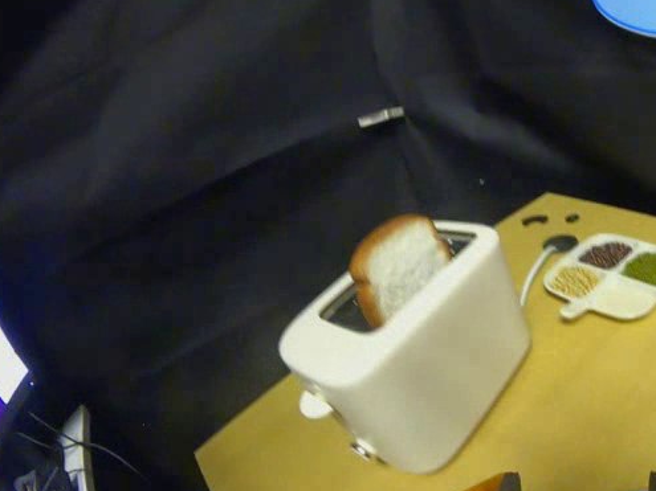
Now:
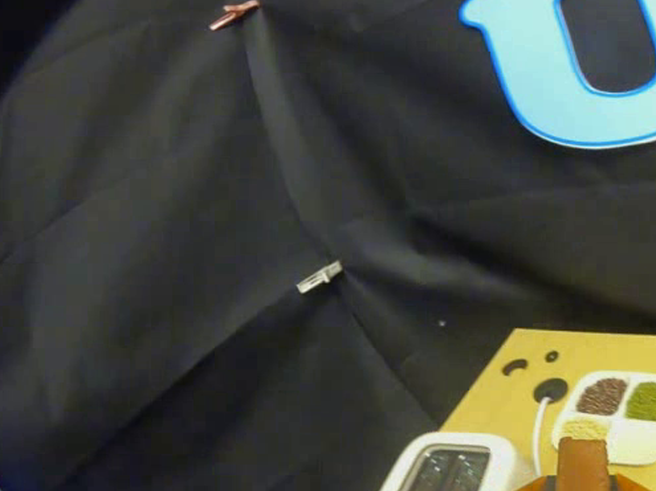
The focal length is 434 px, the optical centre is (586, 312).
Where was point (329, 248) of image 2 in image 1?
[397, 95]
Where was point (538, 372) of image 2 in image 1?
[554, 228]
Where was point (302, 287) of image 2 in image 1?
[362, 122]
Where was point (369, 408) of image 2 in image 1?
hidden
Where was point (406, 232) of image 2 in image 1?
[472, 93]
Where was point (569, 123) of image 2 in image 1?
[638, 13]
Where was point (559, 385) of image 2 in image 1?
[570, 240]
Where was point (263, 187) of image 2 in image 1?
[350, 37]
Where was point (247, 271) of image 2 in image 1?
[314, 105]
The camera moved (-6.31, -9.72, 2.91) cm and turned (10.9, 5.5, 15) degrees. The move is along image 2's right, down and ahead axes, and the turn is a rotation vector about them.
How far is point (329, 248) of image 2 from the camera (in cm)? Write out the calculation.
Same point in image 1: (397, 95)
Lens distortion: too large to triangulate
Estimated depth ≈ 74.5 cm
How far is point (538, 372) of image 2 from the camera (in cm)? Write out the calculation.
Same point in image 1: (554, 228)
Lens distortion: too large to triangulate
Estimated depth ≈ 65.6 cm
